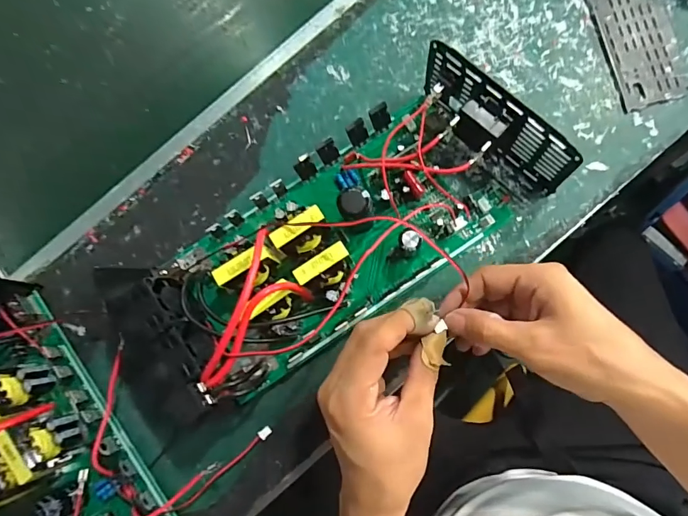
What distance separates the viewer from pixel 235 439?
33.9 cm

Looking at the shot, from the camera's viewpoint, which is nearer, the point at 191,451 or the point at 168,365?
the point at 168,365

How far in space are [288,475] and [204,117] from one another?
1.013ft

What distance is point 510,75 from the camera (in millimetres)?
343

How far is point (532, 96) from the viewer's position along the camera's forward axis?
0.336 metres

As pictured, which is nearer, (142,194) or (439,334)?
(439,334)

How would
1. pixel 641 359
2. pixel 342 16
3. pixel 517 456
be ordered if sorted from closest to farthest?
pixel 641 359 → pixel 342 16 → pixel 517 456

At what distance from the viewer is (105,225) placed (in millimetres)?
385

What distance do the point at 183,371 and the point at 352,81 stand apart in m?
0.267

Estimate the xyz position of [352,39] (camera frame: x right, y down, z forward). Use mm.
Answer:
(9, -189, 372)

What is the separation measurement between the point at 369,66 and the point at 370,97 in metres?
0.028

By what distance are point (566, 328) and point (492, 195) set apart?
5.37 inches

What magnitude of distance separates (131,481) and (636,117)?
0.488m

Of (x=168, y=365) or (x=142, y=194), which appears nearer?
(x=168, y=365)

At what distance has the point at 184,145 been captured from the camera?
386mm

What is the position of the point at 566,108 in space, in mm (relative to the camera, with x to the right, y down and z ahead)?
(183, -122, 330)

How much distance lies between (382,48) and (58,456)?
41.5cm

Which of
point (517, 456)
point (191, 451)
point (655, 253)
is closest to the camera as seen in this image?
point (191, 451)

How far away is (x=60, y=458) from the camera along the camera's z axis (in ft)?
1.095

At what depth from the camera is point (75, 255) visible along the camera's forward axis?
0.383m

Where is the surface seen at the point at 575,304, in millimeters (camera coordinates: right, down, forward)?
(134, 27, 226)

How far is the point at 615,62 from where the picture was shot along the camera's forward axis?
328 mm

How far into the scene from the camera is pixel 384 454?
0.789 ft
